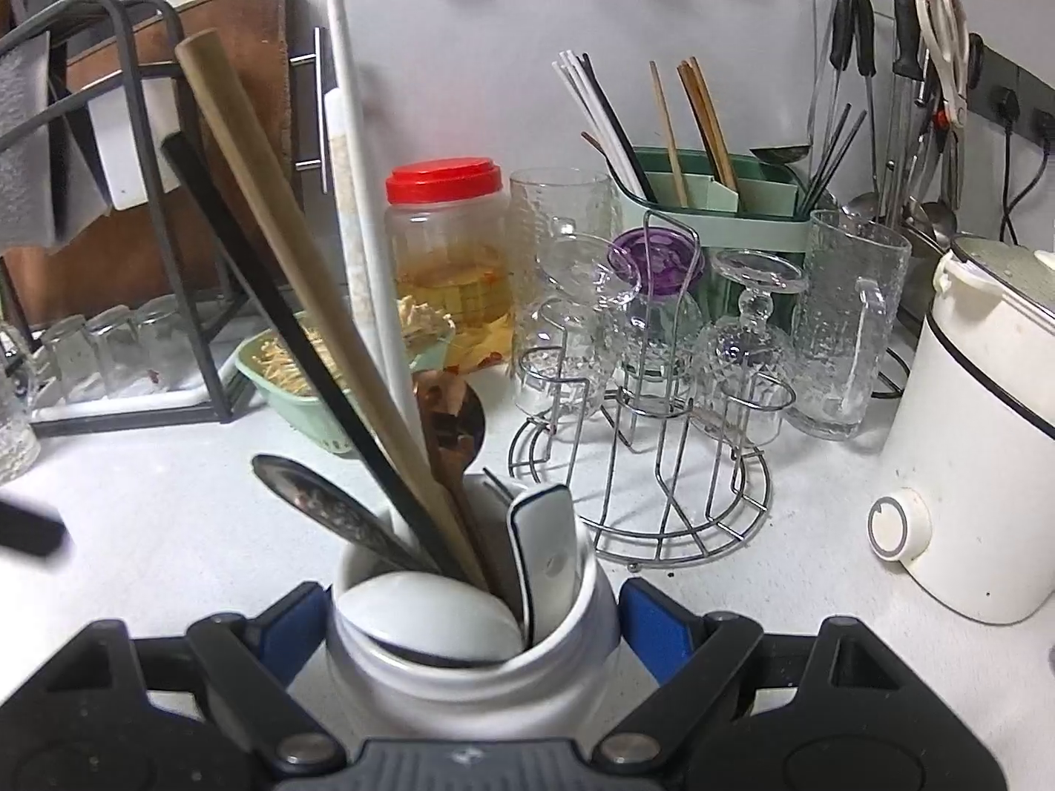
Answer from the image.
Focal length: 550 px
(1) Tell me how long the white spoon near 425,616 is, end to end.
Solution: around 3.8 cm
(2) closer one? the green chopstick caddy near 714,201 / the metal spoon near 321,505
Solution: the metal spoon
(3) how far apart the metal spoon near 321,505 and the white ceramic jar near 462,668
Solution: around 4.5 cm
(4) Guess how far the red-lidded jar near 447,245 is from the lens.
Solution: around 39.8 cm
